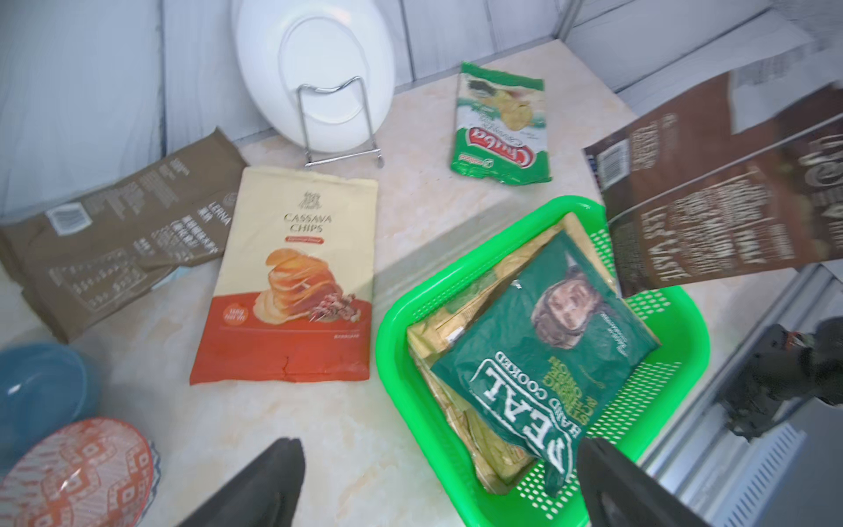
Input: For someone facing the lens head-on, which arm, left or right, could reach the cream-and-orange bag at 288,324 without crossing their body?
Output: right
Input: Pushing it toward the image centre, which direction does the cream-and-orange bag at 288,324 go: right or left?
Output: right
